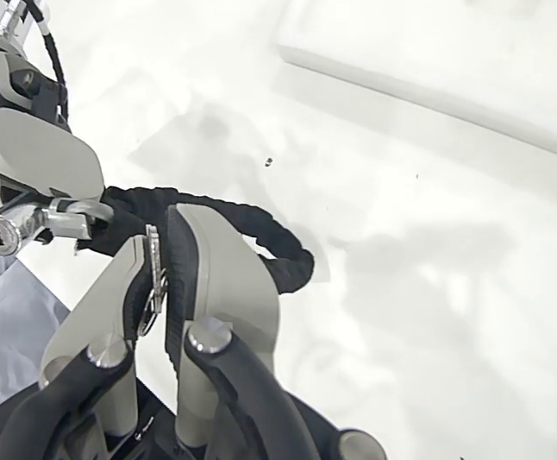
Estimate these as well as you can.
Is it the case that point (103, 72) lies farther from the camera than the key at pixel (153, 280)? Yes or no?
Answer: Yes
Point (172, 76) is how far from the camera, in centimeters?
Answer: Approx. 48.2 cm
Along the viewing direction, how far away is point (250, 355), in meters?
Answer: Approx. 0.083 m
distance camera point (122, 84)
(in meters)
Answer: Approx. 0.507 m
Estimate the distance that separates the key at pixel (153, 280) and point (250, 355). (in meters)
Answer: Approx. 0.040 m
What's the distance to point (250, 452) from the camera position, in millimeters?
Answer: Approx. 69 mm
